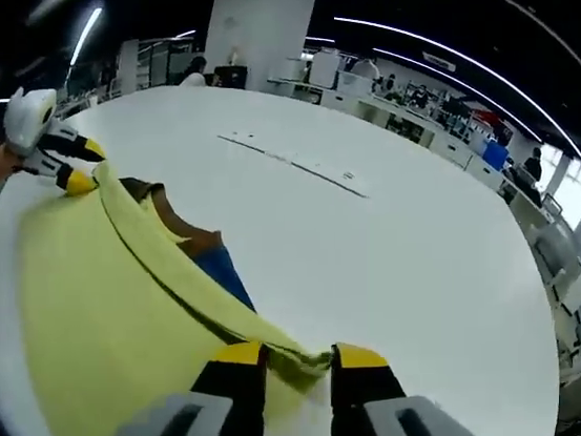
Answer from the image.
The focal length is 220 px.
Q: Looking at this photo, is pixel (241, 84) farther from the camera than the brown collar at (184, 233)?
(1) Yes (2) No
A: 1
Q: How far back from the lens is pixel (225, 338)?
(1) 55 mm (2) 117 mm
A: 2
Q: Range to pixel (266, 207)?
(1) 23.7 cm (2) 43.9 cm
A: 1
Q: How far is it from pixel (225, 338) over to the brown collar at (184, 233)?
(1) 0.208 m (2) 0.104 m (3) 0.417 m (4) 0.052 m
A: 2
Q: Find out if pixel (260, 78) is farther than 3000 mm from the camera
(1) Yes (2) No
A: 2
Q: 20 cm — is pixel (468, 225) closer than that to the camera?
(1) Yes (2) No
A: 2
